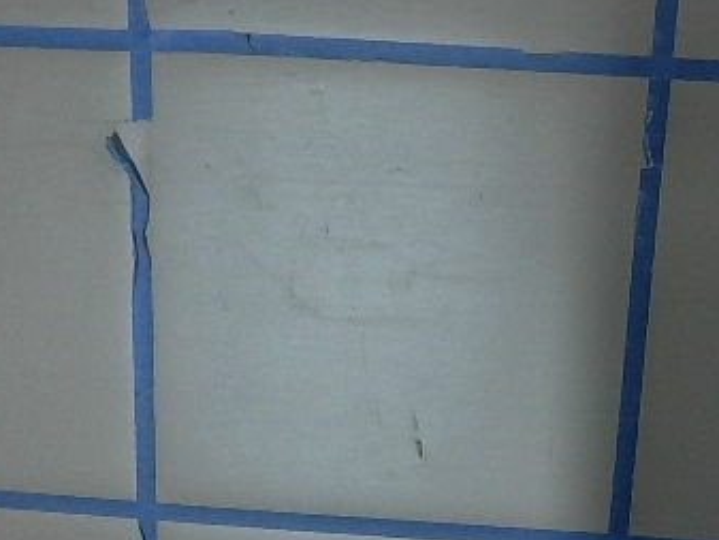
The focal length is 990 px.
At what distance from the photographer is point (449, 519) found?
1.673 feet

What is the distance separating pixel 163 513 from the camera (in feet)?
1.756

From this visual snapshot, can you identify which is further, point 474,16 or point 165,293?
point 165,293

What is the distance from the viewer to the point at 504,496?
0.502 m

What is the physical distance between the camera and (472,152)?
459mm

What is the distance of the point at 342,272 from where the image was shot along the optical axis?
1.591 feet

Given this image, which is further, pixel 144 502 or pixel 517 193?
pixel 144 502

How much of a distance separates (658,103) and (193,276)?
238 mm

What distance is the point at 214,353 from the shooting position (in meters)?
0.507

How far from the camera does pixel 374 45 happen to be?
1.488 feet

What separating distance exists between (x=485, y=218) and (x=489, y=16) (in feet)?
0.311

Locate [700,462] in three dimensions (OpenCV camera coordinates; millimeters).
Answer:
(170, 96, 480)

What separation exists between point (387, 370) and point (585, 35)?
0.189 metres

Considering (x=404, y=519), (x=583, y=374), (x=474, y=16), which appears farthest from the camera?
(x=404, y=519)

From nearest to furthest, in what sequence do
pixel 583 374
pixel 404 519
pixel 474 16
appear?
pixel 474 16, pixel 583 374, pixel 404 519

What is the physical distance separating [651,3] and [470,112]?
96mm

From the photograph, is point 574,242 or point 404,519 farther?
point 404,519

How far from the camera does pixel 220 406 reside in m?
0.514

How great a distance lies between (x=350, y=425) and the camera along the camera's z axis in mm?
505

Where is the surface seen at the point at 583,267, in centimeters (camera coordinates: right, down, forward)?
(10.7, -0.1, 46.4)

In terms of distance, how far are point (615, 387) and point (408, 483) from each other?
0.381 feet

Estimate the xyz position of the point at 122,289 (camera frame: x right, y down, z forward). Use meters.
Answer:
(-0.115, 0.009, 0.506)

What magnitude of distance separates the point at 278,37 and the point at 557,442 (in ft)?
0.784
